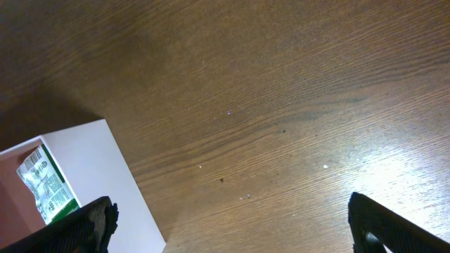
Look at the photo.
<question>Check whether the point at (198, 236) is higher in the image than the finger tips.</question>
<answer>no</answer>
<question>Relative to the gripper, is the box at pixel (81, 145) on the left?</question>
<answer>yes</answer>
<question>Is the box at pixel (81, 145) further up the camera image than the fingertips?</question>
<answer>yes</answer>
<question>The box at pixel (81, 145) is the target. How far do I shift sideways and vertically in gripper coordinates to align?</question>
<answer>14.6 cm left, then 4.4 cm down</answer>
